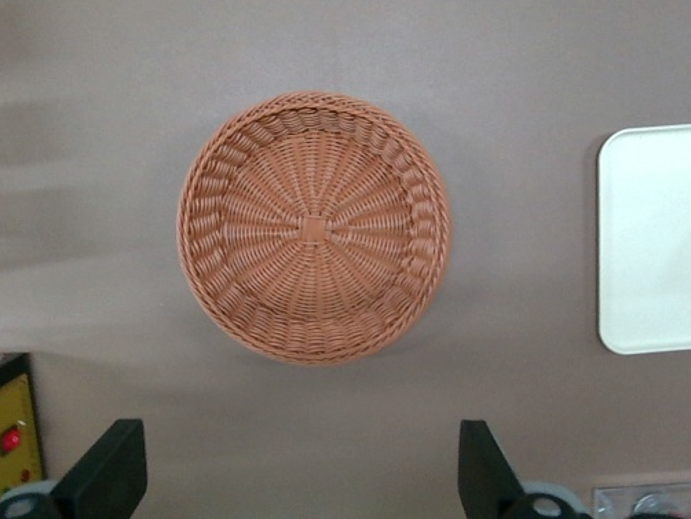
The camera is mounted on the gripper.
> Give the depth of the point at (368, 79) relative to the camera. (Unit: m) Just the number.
0.60
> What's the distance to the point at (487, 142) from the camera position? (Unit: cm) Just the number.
61
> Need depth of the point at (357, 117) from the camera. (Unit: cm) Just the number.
56
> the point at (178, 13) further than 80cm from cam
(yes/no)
no
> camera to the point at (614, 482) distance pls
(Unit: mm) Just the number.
676
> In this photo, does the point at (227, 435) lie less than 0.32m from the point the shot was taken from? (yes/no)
no
